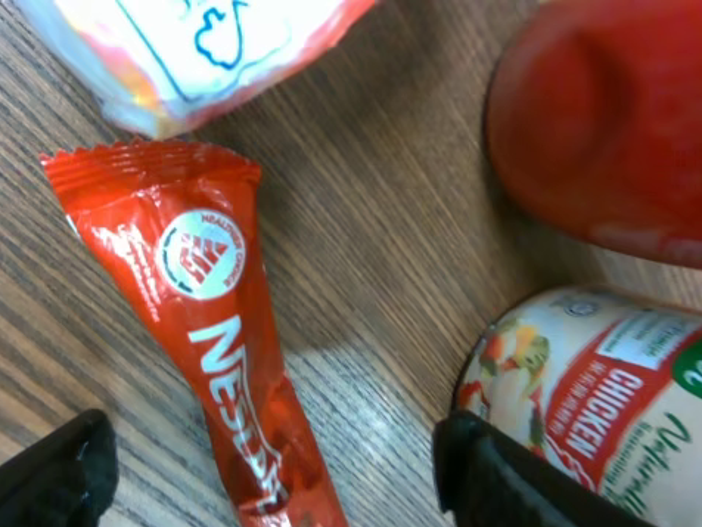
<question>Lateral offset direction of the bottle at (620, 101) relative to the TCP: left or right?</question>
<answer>right</answer>
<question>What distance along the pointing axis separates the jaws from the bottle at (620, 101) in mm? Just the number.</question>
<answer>10</answer>
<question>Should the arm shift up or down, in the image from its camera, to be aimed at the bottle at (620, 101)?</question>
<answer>up</answer>
